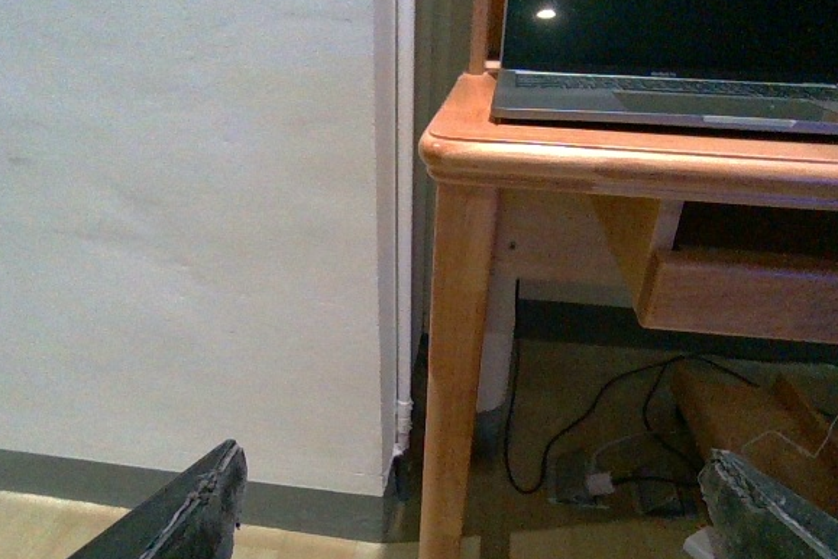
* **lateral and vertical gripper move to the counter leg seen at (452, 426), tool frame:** right by 1.5cm / down by 21.1cm
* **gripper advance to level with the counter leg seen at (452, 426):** 28.1cm
